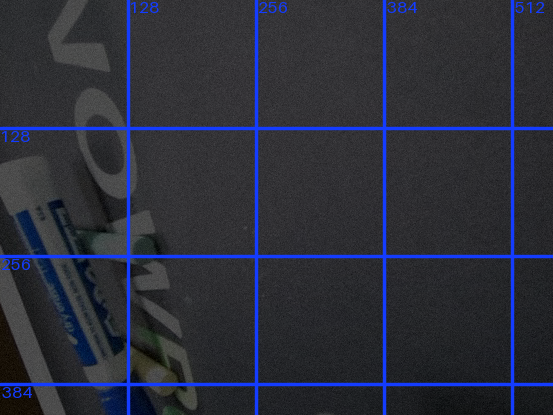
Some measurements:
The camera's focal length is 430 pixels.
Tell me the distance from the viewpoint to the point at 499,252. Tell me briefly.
Looks like 7 centimeters.
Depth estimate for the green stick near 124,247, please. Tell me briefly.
Around 15 centimeters.
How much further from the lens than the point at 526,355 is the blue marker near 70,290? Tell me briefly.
9 centimeters.
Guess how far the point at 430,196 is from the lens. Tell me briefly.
8 centimeters.
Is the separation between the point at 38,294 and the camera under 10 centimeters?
no
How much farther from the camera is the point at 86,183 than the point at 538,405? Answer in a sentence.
I'd say 10 centimeters.
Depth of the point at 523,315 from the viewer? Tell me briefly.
About 7 centimeters.
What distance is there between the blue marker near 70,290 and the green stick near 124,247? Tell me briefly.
Straight line: 3 centimeters.
